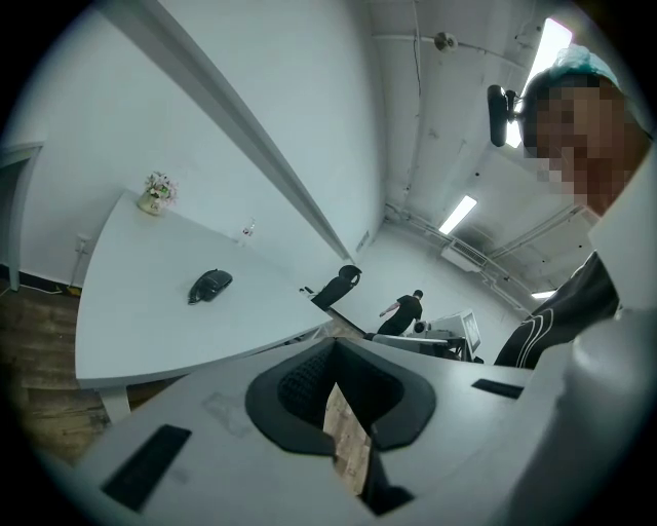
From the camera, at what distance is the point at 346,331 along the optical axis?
313.4 centimetres

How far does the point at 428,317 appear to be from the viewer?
3148 mm

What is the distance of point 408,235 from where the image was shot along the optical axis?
383.3 cm

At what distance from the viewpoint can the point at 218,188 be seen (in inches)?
32.64

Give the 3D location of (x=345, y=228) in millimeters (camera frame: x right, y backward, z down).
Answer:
(235, -2367, -521)

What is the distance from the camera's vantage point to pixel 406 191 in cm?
245.3

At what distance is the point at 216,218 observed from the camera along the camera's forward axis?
92.1 cm

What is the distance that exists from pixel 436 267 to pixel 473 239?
1.10m

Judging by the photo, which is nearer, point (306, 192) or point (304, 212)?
point (306, 192)

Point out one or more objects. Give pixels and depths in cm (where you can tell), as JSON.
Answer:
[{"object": "person", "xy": [404, 307]}, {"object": "clear glass", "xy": [247, 227]}, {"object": "handset", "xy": [210, 287], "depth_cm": 35.1}, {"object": "small flower pot", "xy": [156, 193]}]

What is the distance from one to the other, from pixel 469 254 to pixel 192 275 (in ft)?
13.54

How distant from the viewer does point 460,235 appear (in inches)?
113.60

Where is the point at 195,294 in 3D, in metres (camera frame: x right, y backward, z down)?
(-0.339, -0.314, 0.082)

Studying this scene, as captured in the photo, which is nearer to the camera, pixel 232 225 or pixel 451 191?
pixel 232 225

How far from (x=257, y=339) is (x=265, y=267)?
0.74 m

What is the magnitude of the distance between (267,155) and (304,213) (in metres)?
0.76

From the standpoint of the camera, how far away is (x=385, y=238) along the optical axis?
3.98 metres

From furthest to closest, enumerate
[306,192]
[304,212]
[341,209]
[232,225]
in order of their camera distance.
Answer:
[341,209]
[304,212]
[306,192]
[232,225]
